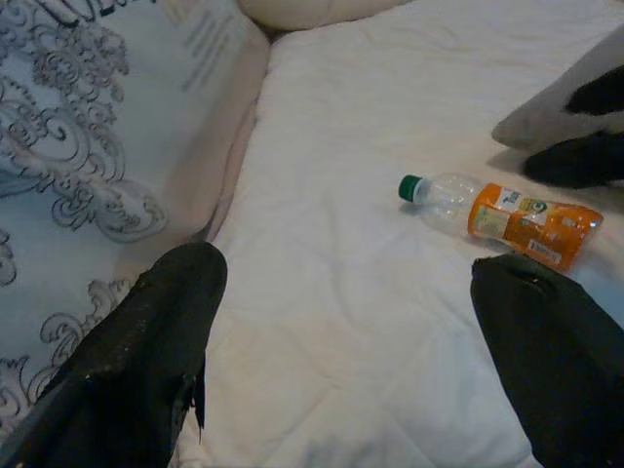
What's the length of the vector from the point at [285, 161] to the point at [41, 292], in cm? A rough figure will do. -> 38 cm
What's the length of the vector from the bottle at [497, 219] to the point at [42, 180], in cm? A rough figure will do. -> 38 cm
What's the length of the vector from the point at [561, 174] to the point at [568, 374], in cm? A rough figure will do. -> 42 cm
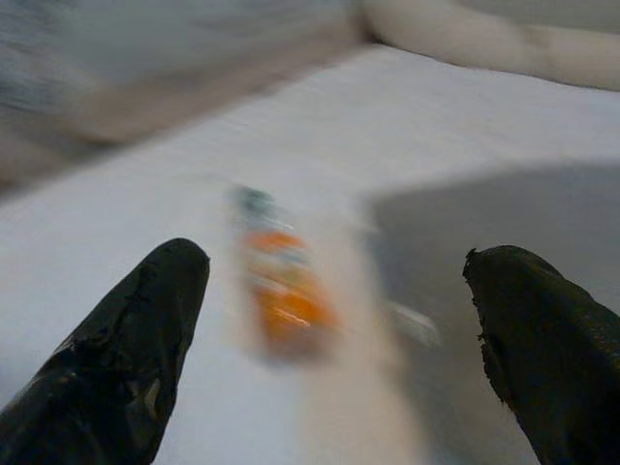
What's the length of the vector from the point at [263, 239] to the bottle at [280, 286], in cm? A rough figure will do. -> 5 cm
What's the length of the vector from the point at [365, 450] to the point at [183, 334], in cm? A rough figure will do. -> 21 cm
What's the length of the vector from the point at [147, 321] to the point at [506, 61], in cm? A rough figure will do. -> 106 cm
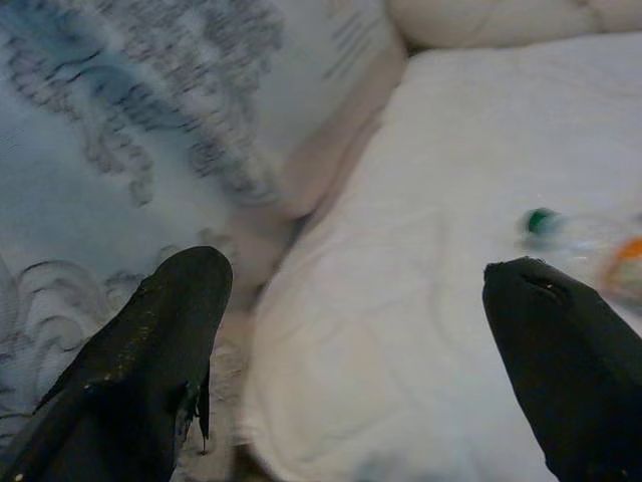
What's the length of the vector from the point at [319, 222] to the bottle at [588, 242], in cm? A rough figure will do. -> 30 cm
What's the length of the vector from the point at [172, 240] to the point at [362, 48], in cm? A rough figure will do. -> 63 cm
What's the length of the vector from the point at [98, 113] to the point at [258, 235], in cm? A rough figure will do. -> 20 cm
